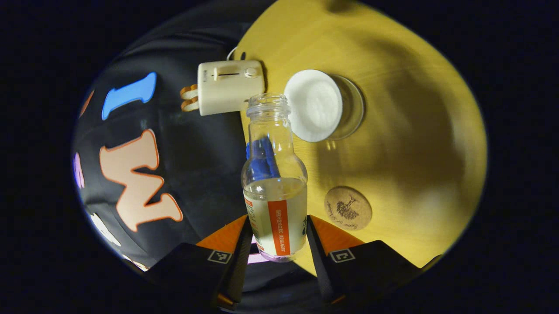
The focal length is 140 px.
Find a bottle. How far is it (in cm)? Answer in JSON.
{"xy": [274, 178], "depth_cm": 9.9}
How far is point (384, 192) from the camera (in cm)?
13.8
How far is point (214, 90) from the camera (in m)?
0.241
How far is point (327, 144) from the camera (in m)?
0.204
